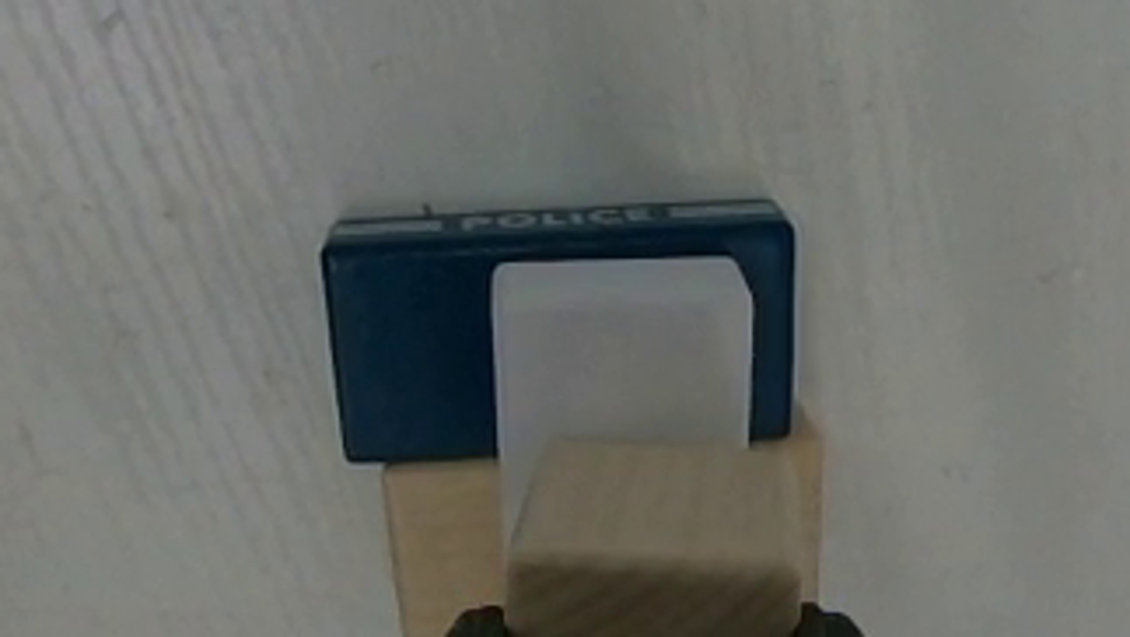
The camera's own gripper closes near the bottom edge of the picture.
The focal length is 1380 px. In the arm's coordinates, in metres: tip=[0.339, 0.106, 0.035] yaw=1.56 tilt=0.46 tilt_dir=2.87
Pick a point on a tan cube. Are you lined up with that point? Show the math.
Tan cube: pixel (655, 551)
Spot straight below the gripper: (666, 607)
Offset right in the picture ≈ -0.002 m
Offset up in the picture ≈ 0.013 m
Picture right, in the arm's axes = (cos(yaw), sin(yaw)) = (cos(1.56), sin(1.56)) = (0.011, 1.000)
Picture up, in the arm's axes = (-sin(yaw), cos(yaw)) = (-1.000, 0.011)
Move = offset right × picture right + offset up × picture up = -0.002 × (0.011, 1.000) + 0.013 × (-1.000, 0.011) = (-0.013, -0.002) m
New position = tip + move = (0.339, 0.106) + (-0.013, -0.002) = (0.326, 0.104) m
Distance to move = √((-0.013)² + (-0.002)²) = 0.013 m
Lined up (within 0.02 m)? 0.013 < 0.02, so yes
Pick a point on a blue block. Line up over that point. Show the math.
Blue block: pixel (407, 278)
Spot straight below the gripper: (666, 607)
Offset right in the picture ≈ -0.027 m
Offset up in the picture ≈ 0.027 m
Picture right, in the arm's axes = (cos(yaw), sin(yaw)) = (cos(1.56), sin(1.56)) = (0.011, 1.000)
Picture up, in the arm's axes = (-sin(yaw), cos(yaw)) = (-1.000, 0.011)
Move = offset right × picture right + offset up × picture up = -0.027 × (0.011, 1.000) + 0.027 × (-1.000, 0.011) = (-0.027, -0.027) m
New position = tip + move = (0.339, 0.106) + (-0.027, -0.027) = (0.312, 0.079) m
Distance to move = √((-0.027)² + (-0.027)²) = 0.038 m
Lined up to begin with (within 0.02 m)? 0.038 ≥ 0.02, so no
